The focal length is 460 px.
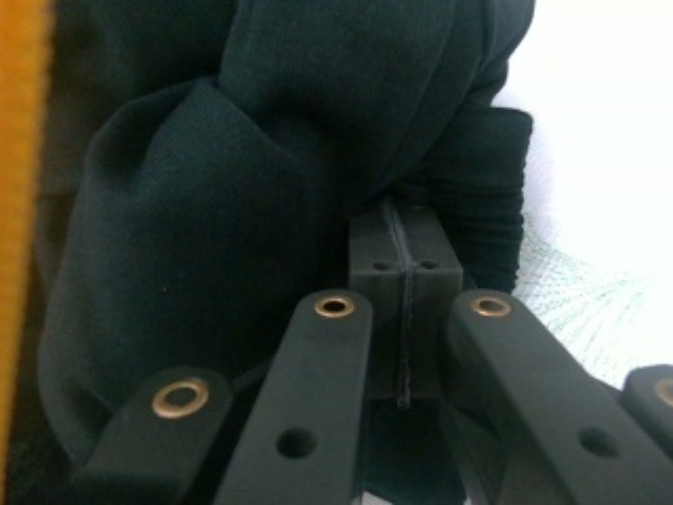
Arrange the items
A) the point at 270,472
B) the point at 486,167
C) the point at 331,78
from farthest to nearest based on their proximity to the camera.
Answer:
the point at 486,167, the point at 331,78, the point at 270,472

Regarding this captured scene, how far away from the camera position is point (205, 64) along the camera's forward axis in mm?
98

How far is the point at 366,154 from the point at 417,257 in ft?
0.083

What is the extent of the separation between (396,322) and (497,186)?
0.049 meters

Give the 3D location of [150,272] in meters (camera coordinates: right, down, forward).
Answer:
(-0.036, 0.004, 0.090)

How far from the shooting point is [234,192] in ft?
0.286

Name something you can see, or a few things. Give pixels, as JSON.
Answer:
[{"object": "dark matt knitted cloth", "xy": [228, 211]}]

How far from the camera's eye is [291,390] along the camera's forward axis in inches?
2.28

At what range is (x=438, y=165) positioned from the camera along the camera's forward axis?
0.114 metres

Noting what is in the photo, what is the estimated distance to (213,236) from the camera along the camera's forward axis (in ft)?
0.294

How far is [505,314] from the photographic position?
7.2 cm

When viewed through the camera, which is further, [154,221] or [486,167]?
[486,167]

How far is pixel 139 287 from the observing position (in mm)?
91

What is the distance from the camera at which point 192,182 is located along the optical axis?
8.5cm

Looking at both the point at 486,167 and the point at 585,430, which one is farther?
the point at 486,167

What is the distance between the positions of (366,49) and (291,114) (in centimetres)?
1.8

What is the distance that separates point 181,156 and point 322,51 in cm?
3.2

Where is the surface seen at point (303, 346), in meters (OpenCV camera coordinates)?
(-0.005, 0.014, 0.066)
